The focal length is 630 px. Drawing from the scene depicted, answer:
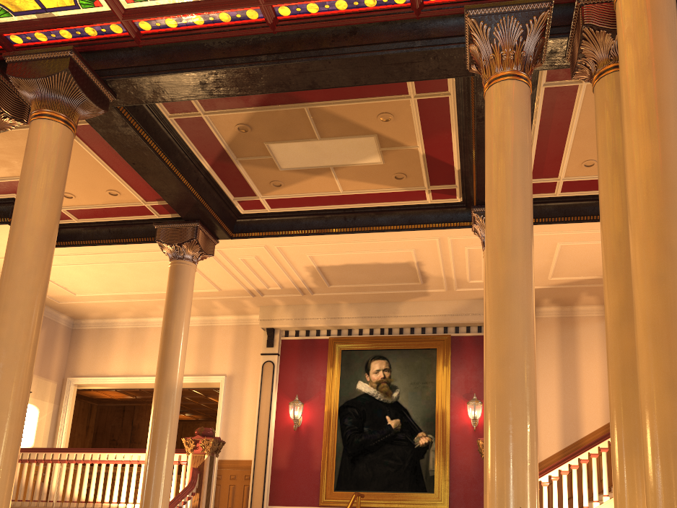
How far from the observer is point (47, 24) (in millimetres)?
6059

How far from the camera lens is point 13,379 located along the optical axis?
500 centimetres

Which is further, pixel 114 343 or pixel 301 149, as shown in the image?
pixel 114 343

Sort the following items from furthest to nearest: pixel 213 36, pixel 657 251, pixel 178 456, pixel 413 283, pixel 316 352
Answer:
pixel 316 352 > pixel 413 283 > pixel 178 456 > pixel 213 36 > pixel 657 251

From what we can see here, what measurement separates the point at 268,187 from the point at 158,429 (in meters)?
3.40

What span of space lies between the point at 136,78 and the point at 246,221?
3.30 m

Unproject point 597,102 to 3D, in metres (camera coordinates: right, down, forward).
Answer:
(1.94, -1.13, 4.88)

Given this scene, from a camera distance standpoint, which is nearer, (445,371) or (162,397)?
(162,397)

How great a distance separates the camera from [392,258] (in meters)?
10.7

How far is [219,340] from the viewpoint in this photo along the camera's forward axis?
1391cm

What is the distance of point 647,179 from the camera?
11.8 feet

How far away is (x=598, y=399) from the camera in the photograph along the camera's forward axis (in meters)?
11.6

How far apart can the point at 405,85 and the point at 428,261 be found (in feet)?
15.2

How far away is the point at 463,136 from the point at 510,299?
10.7 feet

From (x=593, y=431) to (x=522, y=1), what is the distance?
352 inches

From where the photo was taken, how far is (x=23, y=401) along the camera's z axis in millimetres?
5024

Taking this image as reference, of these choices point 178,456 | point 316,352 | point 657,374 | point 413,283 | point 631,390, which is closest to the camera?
point 657,374

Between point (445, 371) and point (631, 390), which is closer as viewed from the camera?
point (631, 390)

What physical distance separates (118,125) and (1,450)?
3.51 meters

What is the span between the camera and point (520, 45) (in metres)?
5.07

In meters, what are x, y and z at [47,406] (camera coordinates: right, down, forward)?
(-6.28, 3.33, 13.77)

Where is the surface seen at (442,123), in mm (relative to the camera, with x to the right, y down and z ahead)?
(1101, -1377, 7045)

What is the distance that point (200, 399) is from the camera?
1539cm
